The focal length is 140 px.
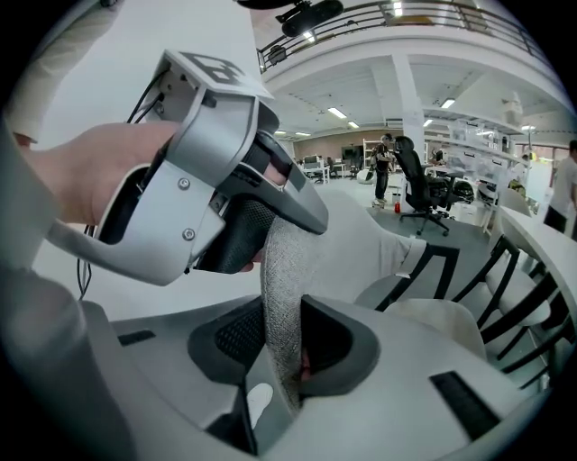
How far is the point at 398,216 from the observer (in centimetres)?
170.6

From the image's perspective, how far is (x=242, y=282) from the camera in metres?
0.669

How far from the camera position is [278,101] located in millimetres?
2892

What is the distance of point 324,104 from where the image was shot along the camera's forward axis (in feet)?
10.860

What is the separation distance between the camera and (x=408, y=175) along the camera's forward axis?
1.183 m

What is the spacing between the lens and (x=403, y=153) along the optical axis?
1.046m

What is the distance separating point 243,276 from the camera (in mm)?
672

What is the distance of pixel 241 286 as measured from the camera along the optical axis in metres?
0.663

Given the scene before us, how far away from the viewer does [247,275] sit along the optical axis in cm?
69.6
